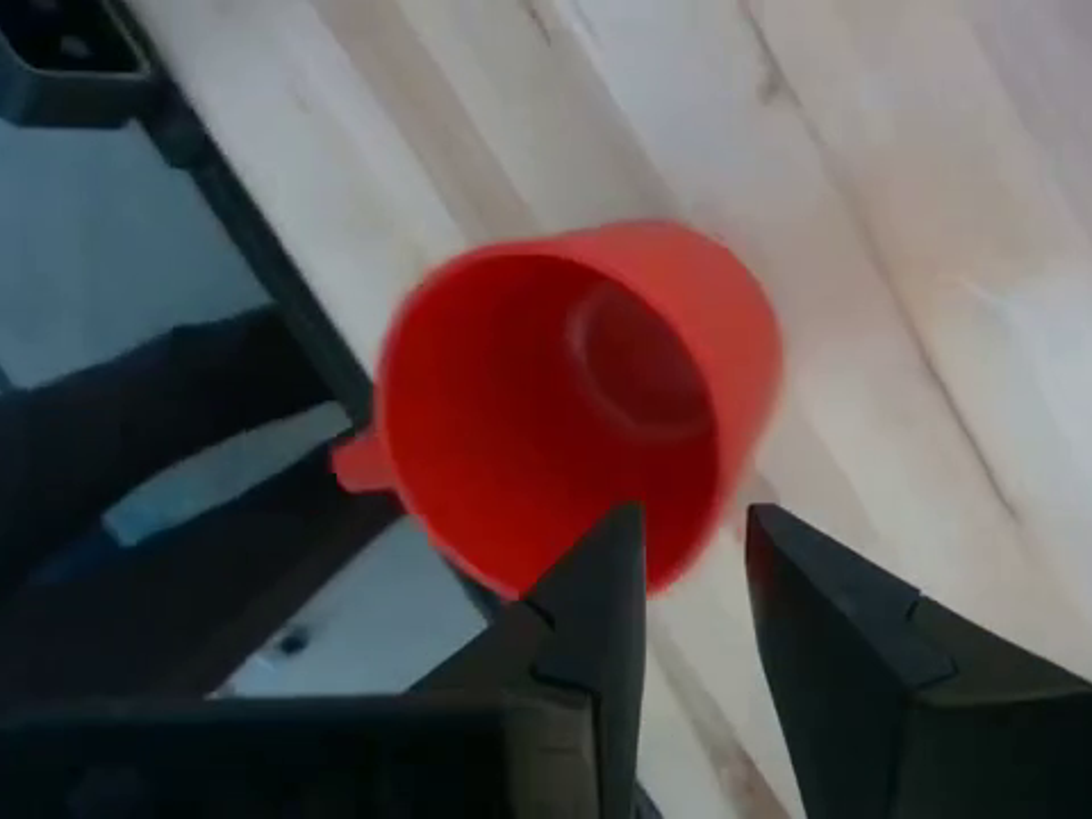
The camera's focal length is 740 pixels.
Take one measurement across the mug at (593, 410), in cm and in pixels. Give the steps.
Real size: about 8.4 cm
Edges: (397, 316), (735, 479)
Apparent size = sqrt((735 - 397)^2 + (479 - 316)^2) = 375 px
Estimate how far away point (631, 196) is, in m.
0.232
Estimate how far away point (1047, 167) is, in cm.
19.3
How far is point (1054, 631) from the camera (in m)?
0.233
